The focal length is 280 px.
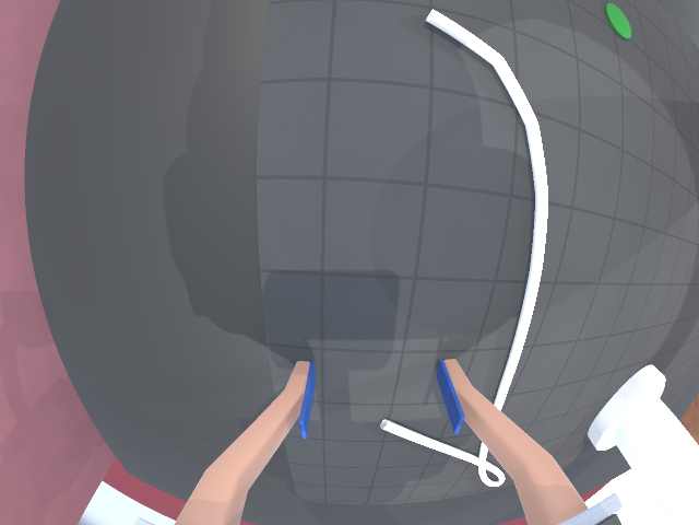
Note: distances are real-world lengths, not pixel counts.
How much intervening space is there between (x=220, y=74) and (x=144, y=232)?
70mm

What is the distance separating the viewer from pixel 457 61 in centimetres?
7.1

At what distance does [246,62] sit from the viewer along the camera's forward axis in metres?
0.073

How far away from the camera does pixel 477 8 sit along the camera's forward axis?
63 mm

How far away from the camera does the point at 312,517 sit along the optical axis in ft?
0.607

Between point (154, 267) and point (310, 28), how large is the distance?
111 millimetres

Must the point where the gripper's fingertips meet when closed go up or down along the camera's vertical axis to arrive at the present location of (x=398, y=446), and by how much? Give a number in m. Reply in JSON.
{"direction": "down", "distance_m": 0.061}

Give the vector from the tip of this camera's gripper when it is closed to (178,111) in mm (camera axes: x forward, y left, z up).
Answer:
(-31, 75, 101)

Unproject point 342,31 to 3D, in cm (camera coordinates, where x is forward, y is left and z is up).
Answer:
(6.9, 0.2, 7.6)

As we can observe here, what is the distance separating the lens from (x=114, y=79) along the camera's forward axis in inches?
2.76

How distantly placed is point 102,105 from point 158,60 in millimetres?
37

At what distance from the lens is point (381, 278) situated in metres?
0.098

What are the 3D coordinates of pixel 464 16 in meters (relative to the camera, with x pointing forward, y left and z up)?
(0.065, -0.041, 0.087)

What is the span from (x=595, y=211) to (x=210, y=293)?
169 mm

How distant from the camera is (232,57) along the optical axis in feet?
0.236

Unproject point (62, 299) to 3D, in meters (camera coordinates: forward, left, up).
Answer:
(0.108, 0.184, -0.024)

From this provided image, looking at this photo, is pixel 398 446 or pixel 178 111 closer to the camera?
pixel 178 111

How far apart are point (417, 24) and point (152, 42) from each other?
0.340ft

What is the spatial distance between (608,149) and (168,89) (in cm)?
18.4

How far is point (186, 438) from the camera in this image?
0.142 m

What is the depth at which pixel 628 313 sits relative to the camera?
104mm
